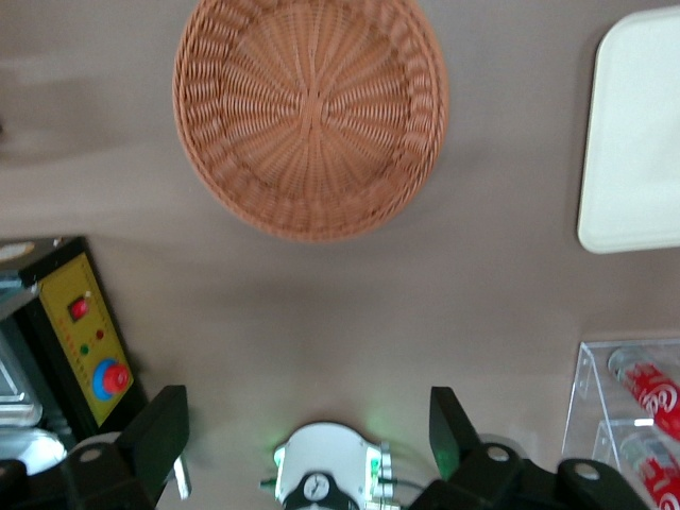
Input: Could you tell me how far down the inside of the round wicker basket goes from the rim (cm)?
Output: approx. 4.7 cm
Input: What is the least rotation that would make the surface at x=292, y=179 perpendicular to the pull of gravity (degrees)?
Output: approx. 3°
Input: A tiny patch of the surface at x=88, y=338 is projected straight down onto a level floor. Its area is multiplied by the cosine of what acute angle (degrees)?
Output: approx. 88°
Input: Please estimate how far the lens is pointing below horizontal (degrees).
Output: approx. 65°
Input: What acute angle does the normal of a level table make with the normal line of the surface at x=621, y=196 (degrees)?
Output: approx. 0°
